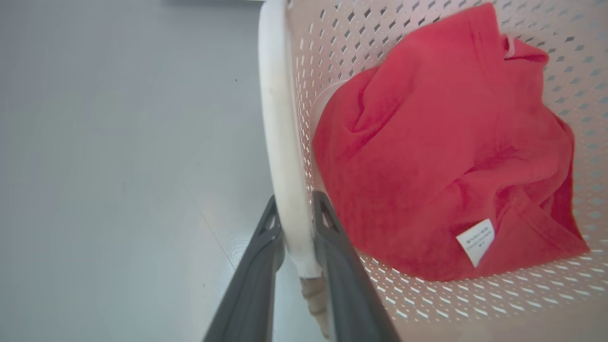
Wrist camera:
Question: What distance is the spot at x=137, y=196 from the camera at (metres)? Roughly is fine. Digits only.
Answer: 0.24

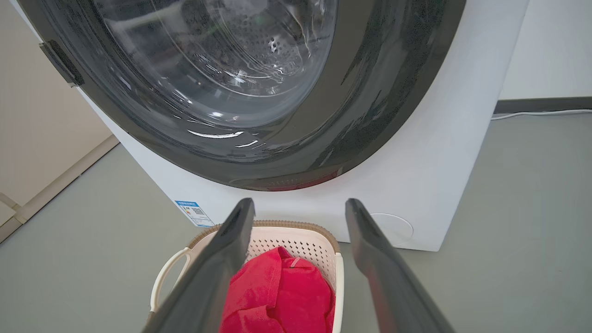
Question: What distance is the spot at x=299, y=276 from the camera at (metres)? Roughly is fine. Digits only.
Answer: 0.44

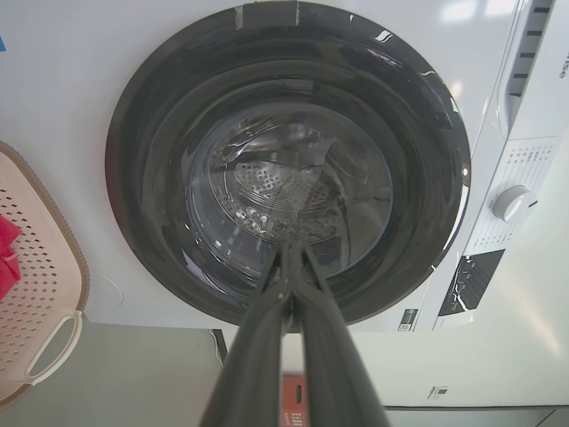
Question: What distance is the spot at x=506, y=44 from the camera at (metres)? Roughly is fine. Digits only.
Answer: 0.34

